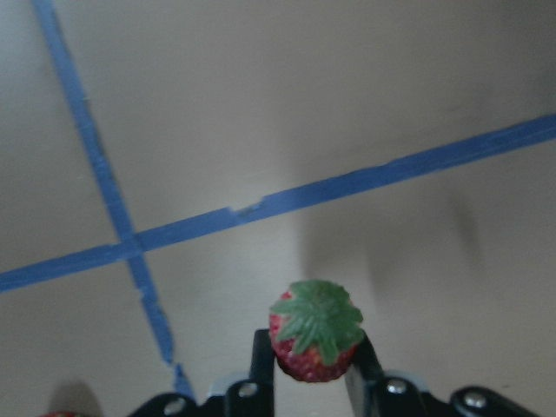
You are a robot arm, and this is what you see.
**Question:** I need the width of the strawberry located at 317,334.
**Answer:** I'd estimate 3.0 centimeters.

